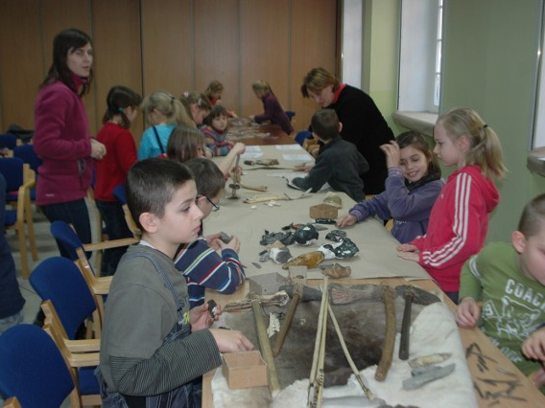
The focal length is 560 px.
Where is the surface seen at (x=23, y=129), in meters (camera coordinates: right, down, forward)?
(-3.94, -1.18, 8.85)

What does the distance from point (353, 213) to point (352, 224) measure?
74mm

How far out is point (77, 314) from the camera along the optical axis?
236 cm

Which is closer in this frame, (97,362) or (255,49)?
(97,362)

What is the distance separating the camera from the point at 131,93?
418cm

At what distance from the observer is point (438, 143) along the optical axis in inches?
101

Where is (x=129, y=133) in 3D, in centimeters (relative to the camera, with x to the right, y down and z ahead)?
(-106, -52, 414)

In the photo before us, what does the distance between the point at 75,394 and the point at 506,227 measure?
3221 millimetres

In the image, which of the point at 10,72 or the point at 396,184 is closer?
the point at 396,184

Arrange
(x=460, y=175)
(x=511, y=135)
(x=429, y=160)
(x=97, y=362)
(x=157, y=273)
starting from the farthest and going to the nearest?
(x=511, y=135), (x=429, y=160), (x=460, y=175), (x=97, y=362), (x=157, y=273)

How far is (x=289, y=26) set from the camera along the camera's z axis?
397 inches

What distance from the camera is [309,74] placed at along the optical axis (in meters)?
4.62

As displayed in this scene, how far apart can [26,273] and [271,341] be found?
3.82 meters

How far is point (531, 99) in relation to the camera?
12.0 feet

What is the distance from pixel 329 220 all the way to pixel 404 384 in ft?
5.24

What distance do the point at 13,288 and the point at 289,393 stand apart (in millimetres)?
1594

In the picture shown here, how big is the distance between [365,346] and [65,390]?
1.01 metres

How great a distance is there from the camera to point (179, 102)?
4266mm

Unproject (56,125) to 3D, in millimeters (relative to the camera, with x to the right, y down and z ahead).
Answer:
(-1238, -448, 3205)

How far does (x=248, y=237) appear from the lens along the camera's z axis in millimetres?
2693

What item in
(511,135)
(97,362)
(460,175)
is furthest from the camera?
(511,135)

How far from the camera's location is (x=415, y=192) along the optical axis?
9.31 feet

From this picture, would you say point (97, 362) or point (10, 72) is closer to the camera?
point (97, 362)
